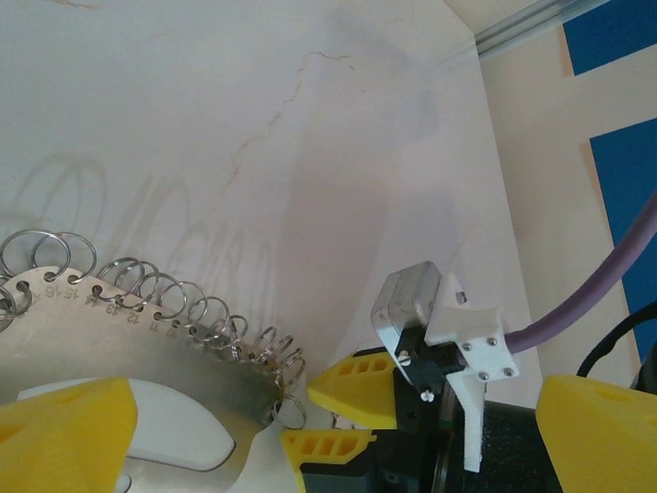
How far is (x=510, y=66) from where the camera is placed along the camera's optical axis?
0.739m

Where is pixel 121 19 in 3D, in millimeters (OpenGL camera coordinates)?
(-110, 120, -211)

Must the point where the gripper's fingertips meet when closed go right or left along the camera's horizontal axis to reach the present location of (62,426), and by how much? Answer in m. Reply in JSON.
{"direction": "left", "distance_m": 0.049}

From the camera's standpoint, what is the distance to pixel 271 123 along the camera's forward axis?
11.08 inches

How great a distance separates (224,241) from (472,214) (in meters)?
0.400

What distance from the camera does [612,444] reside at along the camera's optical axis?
0.070 m

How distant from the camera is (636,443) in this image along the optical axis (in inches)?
2.55

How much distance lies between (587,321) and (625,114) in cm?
33.3

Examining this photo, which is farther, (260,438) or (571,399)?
(260,438)

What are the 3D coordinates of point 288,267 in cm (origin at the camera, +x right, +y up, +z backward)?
(-2.7, -1.4, -26.7)

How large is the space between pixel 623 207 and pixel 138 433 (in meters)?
0.719

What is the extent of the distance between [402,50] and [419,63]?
0.131 feet

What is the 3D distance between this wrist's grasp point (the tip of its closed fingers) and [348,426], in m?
0.208

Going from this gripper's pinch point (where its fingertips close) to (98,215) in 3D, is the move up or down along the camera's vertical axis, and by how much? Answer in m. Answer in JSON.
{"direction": "up", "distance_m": 0.049}

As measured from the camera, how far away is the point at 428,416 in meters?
0.188

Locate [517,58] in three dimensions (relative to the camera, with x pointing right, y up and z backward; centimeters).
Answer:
(34.5, 34.3, -73.1)

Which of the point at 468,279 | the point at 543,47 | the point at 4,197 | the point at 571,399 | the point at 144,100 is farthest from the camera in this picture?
the point at 543,47

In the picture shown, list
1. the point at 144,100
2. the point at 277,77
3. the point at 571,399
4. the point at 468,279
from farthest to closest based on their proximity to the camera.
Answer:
the point at 468,279, the point at 277,77, the point at 144,100, the point at 571,399

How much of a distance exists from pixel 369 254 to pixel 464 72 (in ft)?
1.457

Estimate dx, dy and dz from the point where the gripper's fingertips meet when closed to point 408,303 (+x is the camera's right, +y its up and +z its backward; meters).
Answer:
(0.030, 0.012, -0.067)

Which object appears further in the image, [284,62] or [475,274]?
[475,274]

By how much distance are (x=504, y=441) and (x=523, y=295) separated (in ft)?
1.680

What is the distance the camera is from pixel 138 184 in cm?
20.1

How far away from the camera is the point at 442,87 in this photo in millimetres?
549

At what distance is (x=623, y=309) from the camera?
620 mm

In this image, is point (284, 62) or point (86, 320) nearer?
point (86, 320)

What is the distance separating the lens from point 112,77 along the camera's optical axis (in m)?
0.201
